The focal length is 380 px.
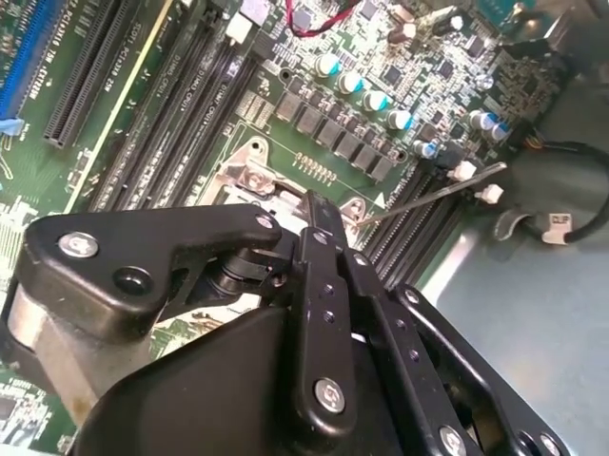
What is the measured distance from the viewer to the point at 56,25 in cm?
13.4

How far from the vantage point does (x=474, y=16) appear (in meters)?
0.165

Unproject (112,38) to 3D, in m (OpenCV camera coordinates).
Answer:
(-0.069, -0.069, 0.135)

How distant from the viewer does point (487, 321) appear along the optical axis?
0.173m

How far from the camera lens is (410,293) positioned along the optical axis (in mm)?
119

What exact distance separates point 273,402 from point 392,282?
146 millimetres

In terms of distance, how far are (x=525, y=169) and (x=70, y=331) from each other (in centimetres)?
20.0

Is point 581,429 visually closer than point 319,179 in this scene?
Yes

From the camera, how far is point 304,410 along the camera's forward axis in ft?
0.191

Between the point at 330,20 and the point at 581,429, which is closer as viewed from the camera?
the point at 581,429

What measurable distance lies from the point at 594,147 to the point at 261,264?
14.6 centimetres

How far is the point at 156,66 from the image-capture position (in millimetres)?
143

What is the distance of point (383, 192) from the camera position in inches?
7.25

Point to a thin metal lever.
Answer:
(433, 197)

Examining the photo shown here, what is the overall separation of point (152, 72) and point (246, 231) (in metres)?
0.086

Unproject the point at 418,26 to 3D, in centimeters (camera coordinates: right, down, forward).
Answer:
(5.0, -8.7, 16.2)

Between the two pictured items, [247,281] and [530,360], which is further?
[530,360]

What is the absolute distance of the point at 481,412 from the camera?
88 mm
